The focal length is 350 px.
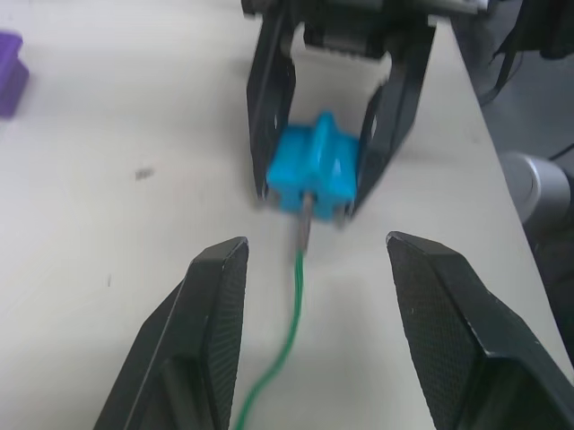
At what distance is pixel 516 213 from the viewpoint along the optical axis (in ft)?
0.518

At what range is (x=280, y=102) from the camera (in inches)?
5.04

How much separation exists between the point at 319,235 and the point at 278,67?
2.54 inches

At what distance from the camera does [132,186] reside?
0.140m

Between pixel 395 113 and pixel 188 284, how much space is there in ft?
0.307

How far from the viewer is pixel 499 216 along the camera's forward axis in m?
0.155

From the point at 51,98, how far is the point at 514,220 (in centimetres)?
21.5

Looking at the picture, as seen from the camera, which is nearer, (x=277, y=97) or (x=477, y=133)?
(x=277, y=97)

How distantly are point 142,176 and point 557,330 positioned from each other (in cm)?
17.3

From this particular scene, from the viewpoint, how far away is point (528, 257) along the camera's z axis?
147 millimetres

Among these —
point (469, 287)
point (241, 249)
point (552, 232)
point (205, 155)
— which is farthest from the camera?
point (552, 232)

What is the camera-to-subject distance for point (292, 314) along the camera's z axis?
122 millimetres

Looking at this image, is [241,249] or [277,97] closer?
[241,249]

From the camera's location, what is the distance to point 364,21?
0.423 ft

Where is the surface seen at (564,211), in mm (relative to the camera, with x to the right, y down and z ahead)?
(248, -2, 310)

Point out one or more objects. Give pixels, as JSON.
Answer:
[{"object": "green lace", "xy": [291, 332]}]

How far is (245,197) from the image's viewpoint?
0.471 feet

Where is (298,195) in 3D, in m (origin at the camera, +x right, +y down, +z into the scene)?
(0.004, -0.007, 0.130)
